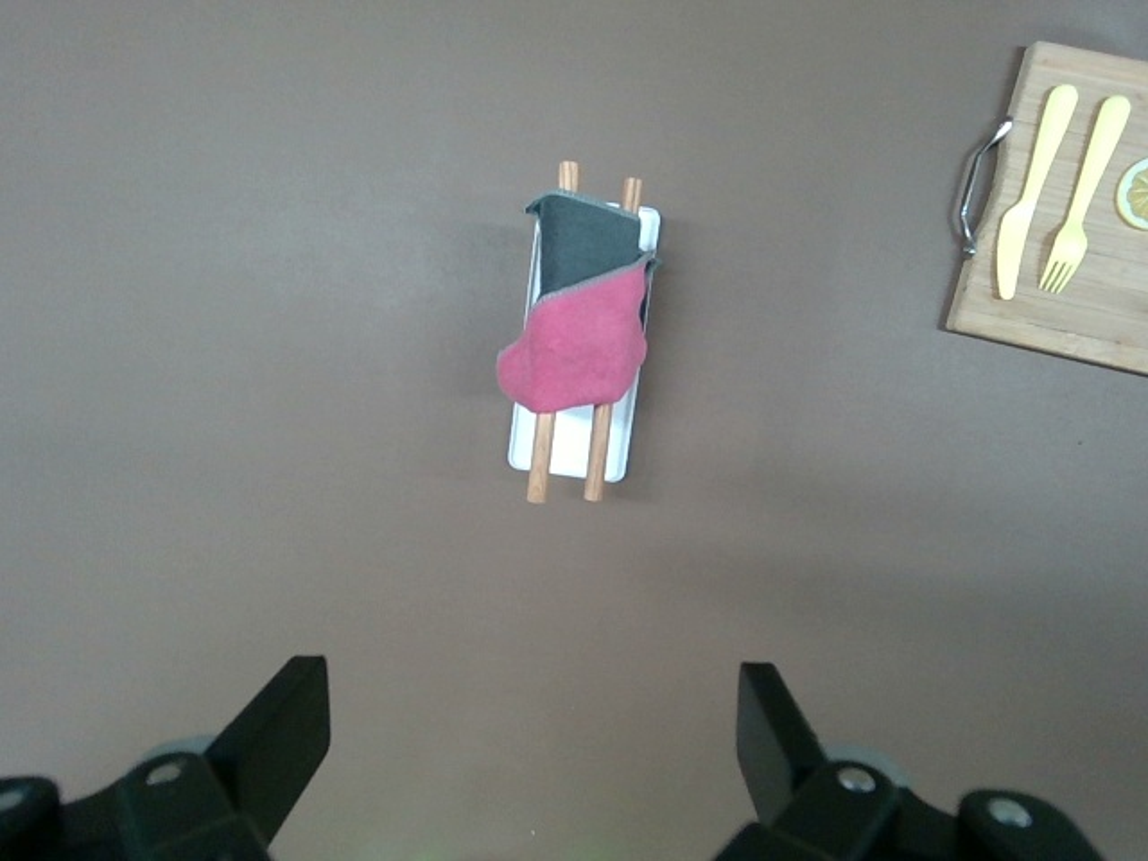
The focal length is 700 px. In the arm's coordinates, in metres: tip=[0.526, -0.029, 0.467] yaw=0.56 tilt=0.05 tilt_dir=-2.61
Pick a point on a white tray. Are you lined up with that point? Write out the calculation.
White tray: at (576, 458)
Spot straight below the gripper: (589, 475)
Gap right in the image ≈ -0.012 m
Gap up in the image ≈ 0.010 m
Image right, in the arm's axes = (cos(yaw), sin(yaw)) = (cos(0.56), sin(0.56)) = (0.847, 0.531)
Image up, in the arm's axes = (-sin(yaw), cos(yaw)) = (-0.531, 0.847)
Move = gap right × image right + gap up × image up = -0.012 × (0.847, 0.531) + 0.010 × (-0.531, 0.847) = (-0.015, 0.002) m
Target = tip + move = (0.526, -0.029) + (-0.015, 0.002) = (0.511, -0.027) m
Length of the move = √((-0.015)² + 0.002²) = 0.015 m
Lined up (within 0.02 m)? 0.015 < 0.02, so yes
